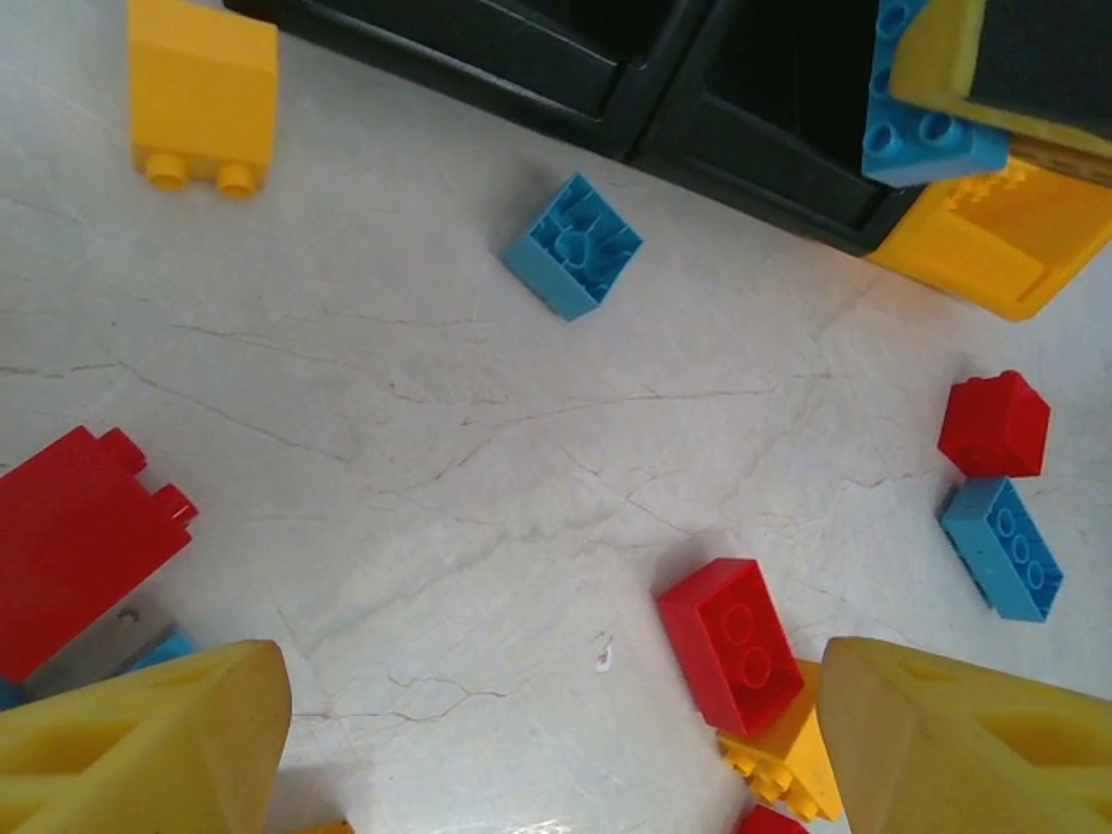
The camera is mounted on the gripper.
farther from viewpoint the yellow brick seen at x=205, y=87 vs the upside-down blue brick seen at x=575, y=244	The upside-down blue brick
depth to the red brick seen at x=737, y=633	9 inches
point-to-point distance the upside-down blue brick seen at x=575, y=244–the yellow brick seen at x=205, y=87	4 inches
